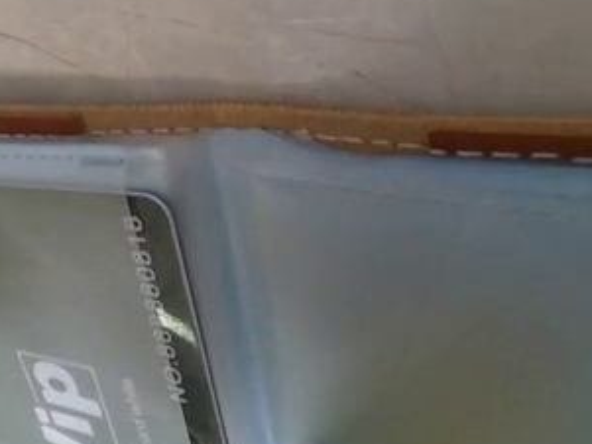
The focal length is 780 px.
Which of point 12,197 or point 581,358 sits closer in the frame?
point 581,358

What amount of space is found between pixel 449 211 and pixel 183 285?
33mm

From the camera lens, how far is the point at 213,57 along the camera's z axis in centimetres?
8.4

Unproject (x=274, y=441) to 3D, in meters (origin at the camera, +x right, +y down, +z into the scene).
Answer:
(-0.003, 0.026, 0.094)

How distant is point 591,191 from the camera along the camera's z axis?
0.211ft

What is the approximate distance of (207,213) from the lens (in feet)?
0.269

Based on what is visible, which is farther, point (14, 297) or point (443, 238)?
point (14, 297)

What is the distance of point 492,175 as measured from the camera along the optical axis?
67mm

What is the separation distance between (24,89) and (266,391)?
0.050m

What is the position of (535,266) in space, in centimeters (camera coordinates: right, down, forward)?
(2.0, 0.4, 6.9)

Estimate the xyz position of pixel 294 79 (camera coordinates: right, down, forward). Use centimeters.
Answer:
(0.0, -1.5, 8.1)

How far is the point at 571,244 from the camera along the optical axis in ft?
0.219

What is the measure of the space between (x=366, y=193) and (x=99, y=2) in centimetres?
3.9

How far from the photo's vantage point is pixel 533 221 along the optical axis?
6.7cm

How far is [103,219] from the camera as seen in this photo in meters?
0.089

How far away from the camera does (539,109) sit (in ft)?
0.235

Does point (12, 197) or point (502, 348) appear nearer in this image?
point (502, 348)

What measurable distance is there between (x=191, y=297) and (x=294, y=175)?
0.071 feet

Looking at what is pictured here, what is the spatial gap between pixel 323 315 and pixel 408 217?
0.051 ft

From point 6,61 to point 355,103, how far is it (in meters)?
0.048

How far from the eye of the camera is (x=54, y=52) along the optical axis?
93 mm
